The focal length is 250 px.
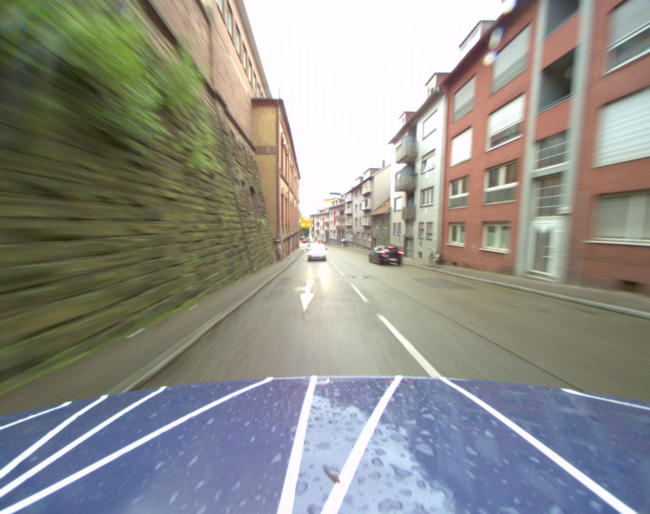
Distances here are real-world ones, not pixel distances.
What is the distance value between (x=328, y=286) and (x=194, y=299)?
17.3 feet

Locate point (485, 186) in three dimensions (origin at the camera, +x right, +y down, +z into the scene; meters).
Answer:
(8.34, -3.68, 13.43)

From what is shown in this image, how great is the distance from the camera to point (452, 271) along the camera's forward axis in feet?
48.7

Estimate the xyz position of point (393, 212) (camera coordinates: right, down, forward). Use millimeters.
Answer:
(7835, -5176, 29372)

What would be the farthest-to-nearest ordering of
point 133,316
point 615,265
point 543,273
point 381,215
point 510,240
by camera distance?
point 381,215 → point 510,240 → point 543,273 → point 615,265 → point 133,316

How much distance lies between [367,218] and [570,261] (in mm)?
33588

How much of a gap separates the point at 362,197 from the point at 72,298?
46.6m

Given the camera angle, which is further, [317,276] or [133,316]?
[317,276]

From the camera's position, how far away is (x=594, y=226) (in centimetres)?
839

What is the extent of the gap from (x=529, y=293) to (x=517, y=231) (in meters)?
4.04

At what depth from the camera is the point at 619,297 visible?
7735 mm

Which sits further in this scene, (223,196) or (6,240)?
(223,196)

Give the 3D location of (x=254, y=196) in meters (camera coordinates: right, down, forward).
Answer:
(-4.92, -4.23, 17.15)

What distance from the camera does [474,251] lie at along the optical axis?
14.4 metres

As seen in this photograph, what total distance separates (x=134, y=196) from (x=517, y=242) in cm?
1385

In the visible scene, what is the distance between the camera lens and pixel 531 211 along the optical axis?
1065cm

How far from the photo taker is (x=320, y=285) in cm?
1040

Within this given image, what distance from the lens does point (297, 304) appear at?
288 inches

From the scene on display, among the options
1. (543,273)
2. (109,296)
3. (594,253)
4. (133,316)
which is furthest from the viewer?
(543,273)

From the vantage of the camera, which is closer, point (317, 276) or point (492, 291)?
point (492, 291)

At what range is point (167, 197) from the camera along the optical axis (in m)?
5.94

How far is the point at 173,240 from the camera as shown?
5935mm

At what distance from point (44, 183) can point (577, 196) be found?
13.5 metres
